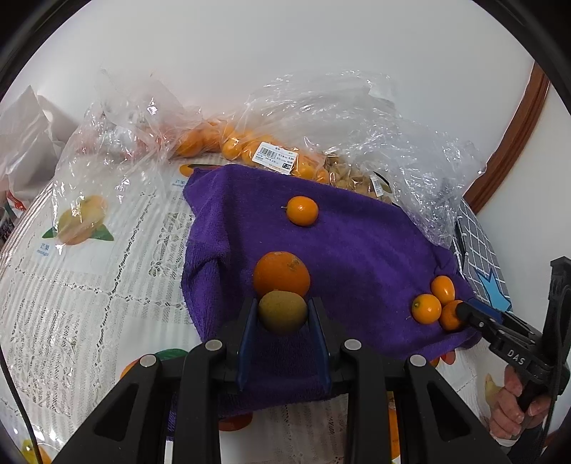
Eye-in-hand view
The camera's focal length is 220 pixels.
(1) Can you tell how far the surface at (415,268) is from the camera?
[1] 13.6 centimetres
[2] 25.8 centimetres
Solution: [2]
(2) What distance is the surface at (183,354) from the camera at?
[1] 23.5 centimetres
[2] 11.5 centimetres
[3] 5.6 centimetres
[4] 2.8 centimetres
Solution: [2]
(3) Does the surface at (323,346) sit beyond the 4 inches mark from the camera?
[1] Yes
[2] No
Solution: [2]
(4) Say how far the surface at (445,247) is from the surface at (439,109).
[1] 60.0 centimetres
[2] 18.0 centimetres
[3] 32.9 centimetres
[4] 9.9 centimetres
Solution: [3]
